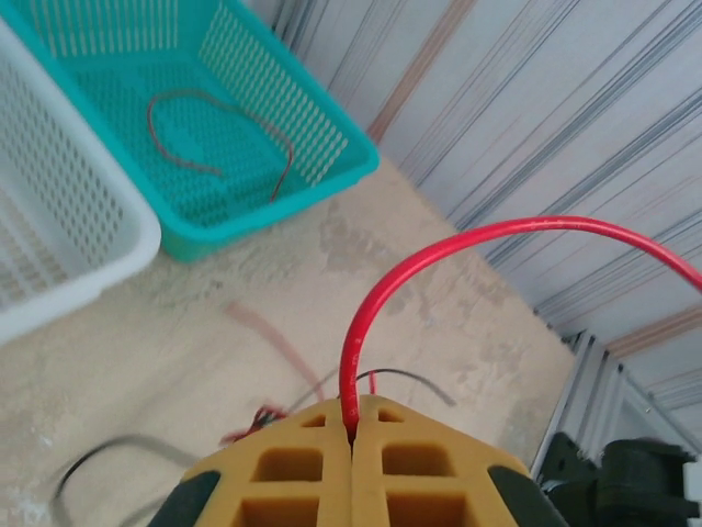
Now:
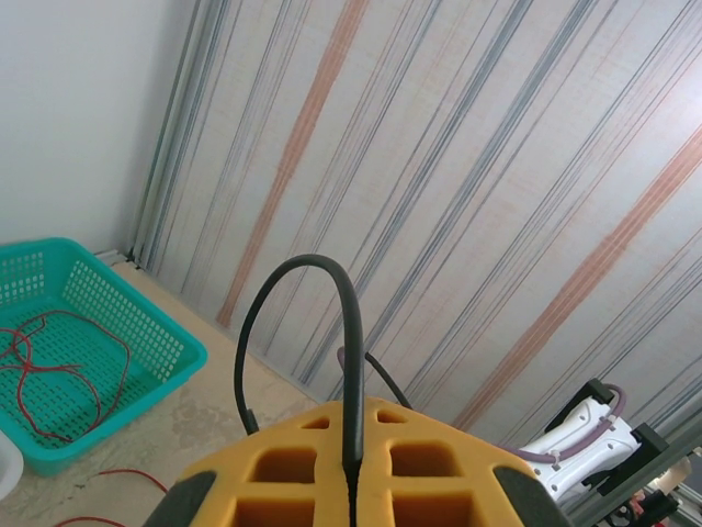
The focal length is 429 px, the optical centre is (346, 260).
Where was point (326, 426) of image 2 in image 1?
on the gripper
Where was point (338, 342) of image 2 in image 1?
[522, 188]
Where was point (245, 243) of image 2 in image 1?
[430, 27]
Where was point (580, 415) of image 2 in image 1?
out of view
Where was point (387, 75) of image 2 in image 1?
out of view
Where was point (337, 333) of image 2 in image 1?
[526, 177]
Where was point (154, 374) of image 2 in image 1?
[301, 175]
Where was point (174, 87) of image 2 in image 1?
out of view
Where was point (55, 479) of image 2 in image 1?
[189, 268]
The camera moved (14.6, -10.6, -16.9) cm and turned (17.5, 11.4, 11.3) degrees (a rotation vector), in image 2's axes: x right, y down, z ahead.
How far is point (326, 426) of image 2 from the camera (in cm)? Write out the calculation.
Same point in image 1: it moves with the camera, so can't triangulate
Depth: about 8.1 cm
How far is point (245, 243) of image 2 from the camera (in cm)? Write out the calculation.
Same point in image 1: (430, 27)
Lens distortion: small
Without the rotation = (430, 27) rotated by (-17.5, -11.4, -11.3) degrees = (310, 175)
Shift in y = 175 - 243 = -68 px
Pixels from centre = 175 - 260 = -85 px
Depth = (focal length * move down - pixels from centre * move ahead) / shift = (429 * (-10.6) - (-85) * (-16.9)) / (-68) = (-4547.4 - 1436.5) / (-68) = -5983.9 / (-68) = 88.0 cm
